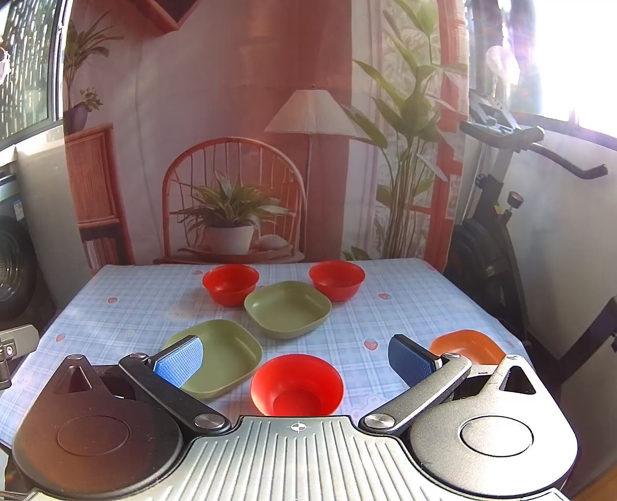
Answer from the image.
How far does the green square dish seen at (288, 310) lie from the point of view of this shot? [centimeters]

56.6 centimeters

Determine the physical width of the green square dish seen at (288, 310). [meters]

0.143 meters

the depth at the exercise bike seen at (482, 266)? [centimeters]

83.4 centimeters

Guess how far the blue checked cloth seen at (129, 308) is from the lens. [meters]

0.556 meters

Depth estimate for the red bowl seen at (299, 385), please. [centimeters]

39.3 centimeters

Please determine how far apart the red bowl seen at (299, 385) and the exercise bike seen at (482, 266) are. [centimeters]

79.1 centimeters

